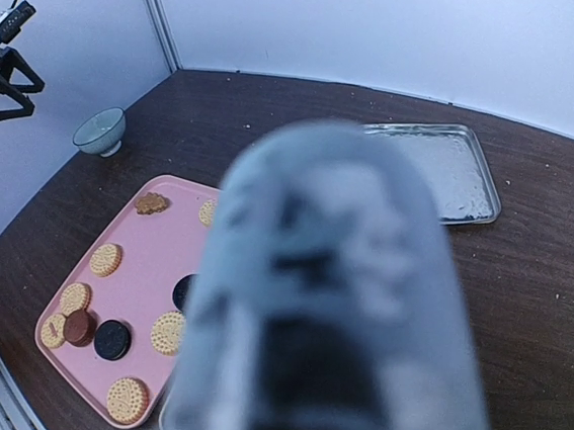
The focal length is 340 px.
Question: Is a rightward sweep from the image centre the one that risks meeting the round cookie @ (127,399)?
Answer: no

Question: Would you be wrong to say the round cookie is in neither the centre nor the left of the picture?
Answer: yes

